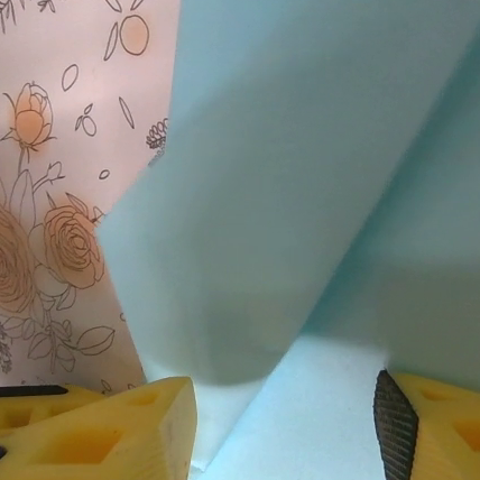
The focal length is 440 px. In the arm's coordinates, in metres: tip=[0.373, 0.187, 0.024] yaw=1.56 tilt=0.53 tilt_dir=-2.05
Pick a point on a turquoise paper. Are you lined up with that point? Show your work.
Turquoise paper: at (393, 160)
Where the gripper would land: (311, 368)
Offset right in the picture ≈ 0.017 m
Offset up in the picture ≈ 0.048 m
Picture right, in the arm's axes = (cos(yaw), sin(yaw)) = (cos(1.56), sin(1.56)) = (0.011, 1.000)
Picture up, in the arm's axes = (-sin(yaw), cos(yaw)) = (-1.000, 0.011)
Move = offset right × picture right + offset up × picture up = 0.017 × (0.011, 1.000) + 0.048 × (-1.000, 0.011) = (-0.048, 0.018) m
New position = tip + move = (0.373, 0.187) + (-0.048, 0.018) = (0.325, 0.205) m
Length of the move = √((-0.048)² + 0.018²) = 0.051 m
Lined up (within 0.02 m)? 0.051 ≥ 0.02, so no
